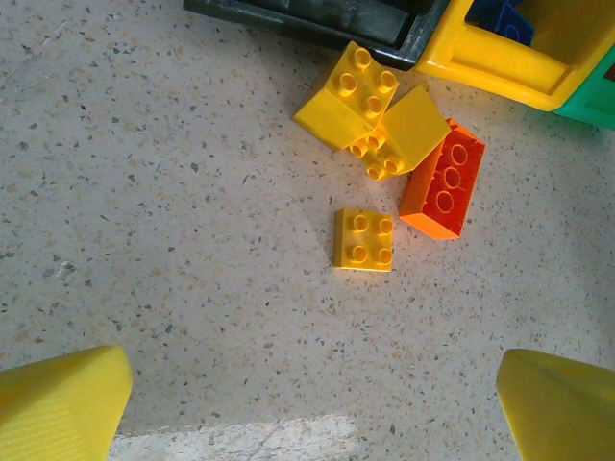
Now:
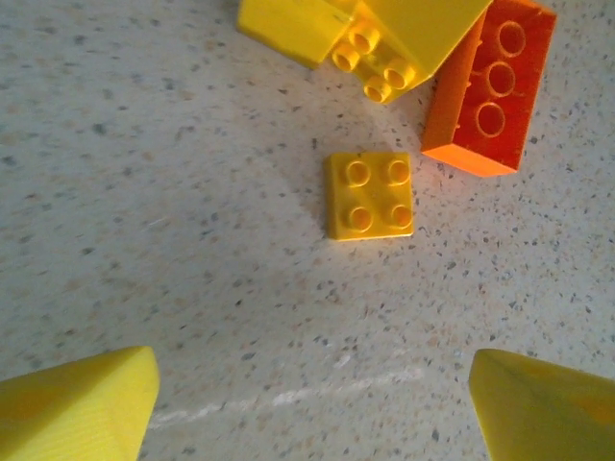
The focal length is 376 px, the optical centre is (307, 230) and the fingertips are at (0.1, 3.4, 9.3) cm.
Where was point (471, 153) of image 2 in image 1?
[432, 220]
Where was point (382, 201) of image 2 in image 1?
[373, 245]
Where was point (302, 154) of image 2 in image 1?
[322, 205]
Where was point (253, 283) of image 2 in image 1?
[279, 291]
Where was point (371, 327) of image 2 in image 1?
[355, 337]
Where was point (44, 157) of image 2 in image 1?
[155, 179]
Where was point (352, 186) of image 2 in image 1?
[356, 231]
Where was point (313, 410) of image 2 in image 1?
[309, 395]
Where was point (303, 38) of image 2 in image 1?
[336, 133]
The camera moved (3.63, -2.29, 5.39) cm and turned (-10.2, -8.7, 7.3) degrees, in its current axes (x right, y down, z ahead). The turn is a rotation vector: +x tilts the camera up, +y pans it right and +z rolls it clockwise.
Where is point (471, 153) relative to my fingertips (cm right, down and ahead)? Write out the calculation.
Match in image 1: (432, 220)
Lens distortion: small
Without the rotation = (432, 220) rotated by (10.2, 8.7, -7.3) degrees = (497, 128)
Disparity in x = 497 - 471 = 26 px
Pixels from centre = 497 - 307 = 190 px
Depth = (focal length · move right - pixels from centre · move ahead) / disparity = (376 · 3.63 - 190 · 5.39) / 26 = (1364.88 - 1024.1) / 26 = 340.78 / 26 = 13.1 cm
Right of the camera = (x - centre x) · depth / focal length = (471 - 307) · 13.1 / 376 = 5.7 cm
Down from the camera = (y - centre y) · depth / focal length = (153 - 230) · 13.1 / 376 = -2.7 cm
Offset = (right, down, depth) - fingertips = (5.7, -2.7, 13.1) - (0.1, 3.4, 9.3) = (5.6, -6.1, 3.8) cm
Between the fingers? no
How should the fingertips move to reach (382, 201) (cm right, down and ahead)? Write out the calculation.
Match in image 1: (373, 245)
Lens distortion: small
Without the rotation = (373, 245) rotated by (10.2, 8.7, -7.3) degrees = (432, 164)
Disparity in x = 432 - 382 = 50 px
Pixels from centre = 432 - 307 = 125 px
Depth = (focal length · move right - pixels from centre · move ahead) / disparity = (376 · 3.63 - 125 · 5.39) / 50 = (1364.88 - 673.75) / 50 = 691.13 / 50 = 13.8 cm
Right of the camera = (x - centre x) · depth / focal length = (382 - 307) · 13.8 / 376 = 2.8 cm
Down from the camera = (y - centre y) · depth / focal length = (201 - 230) · 13.8 / 376 = -1.1 cm
Offset = (right, down, depth) - fingertips = (2.8, -1.1, 13.8) - (0.1, 3.4, 9.3) = (2.7, -4.5, 4.5) cm
Between the fingers? no
